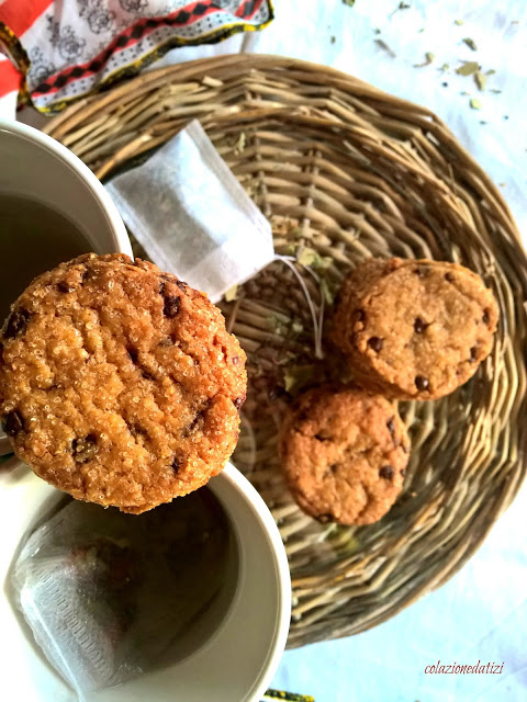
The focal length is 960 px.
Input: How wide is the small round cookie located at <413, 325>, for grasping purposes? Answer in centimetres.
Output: 4.9 cm
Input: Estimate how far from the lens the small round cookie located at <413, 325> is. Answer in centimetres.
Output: 34.8 cm
